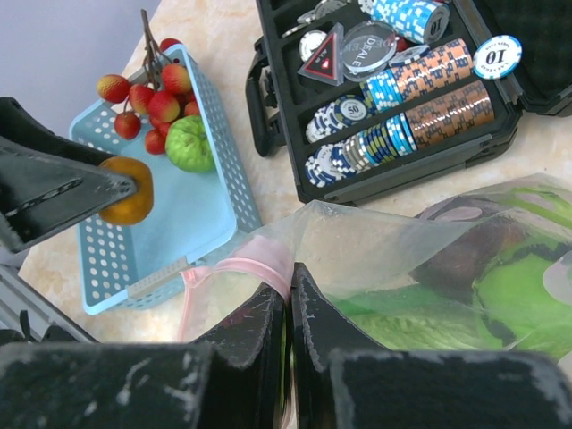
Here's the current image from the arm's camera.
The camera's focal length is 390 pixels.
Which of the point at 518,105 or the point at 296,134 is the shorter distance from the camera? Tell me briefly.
Closer: the point at 518,105
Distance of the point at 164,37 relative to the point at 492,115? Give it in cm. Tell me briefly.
About 56.0 centimeters.
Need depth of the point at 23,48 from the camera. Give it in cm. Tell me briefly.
It's roughly 61.7 centimeters from the lens.
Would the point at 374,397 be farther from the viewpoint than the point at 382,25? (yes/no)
No
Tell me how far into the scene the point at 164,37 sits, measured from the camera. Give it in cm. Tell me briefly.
66.7 centimeters, roughly.
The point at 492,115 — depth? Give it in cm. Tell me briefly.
It's roughly 32.4 centimeters from the lens.
